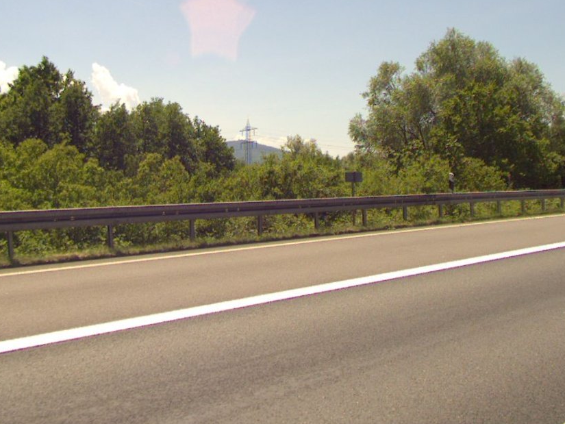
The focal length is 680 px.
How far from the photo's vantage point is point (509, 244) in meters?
13.6

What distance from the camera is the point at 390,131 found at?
47.8 meters

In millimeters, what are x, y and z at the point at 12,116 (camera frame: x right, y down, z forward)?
(-26134, -8797, 62704)

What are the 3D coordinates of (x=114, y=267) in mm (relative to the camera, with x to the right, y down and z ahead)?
(-2500, 803, 9907)

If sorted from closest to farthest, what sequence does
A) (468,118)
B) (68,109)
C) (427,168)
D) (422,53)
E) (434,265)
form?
(434,265), (427,168), (468,118), (422,53), (68,109)

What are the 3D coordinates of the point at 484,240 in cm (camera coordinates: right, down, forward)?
(397, 52, 1448)

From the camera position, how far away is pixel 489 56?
45695 millimetres

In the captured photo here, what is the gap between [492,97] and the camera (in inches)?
1610

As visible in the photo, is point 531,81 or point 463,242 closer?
point 463,242

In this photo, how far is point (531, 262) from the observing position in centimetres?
1127

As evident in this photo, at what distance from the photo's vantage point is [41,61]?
74049 millimetres

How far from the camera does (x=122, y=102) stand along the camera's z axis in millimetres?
67725

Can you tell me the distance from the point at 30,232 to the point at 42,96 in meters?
56.8

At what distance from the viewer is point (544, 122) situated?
42.4 metres

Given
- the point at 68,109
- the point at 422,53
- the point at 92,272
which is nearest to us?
the point at 92,272

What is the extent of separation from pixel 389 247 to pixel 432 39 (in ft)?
123

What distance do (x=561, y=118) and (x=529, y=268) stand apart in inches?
1436

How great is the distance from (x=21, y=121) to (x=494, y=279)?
61.0m

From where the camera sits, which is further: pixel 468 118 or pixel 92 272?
pixel 468 118

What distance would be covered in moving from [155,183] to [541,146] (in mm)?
25381

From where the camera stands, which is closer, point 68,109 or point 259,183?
point 259,183

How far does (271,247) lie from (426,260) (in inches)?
115

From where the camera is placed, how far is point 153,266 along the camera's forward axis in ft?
33.5
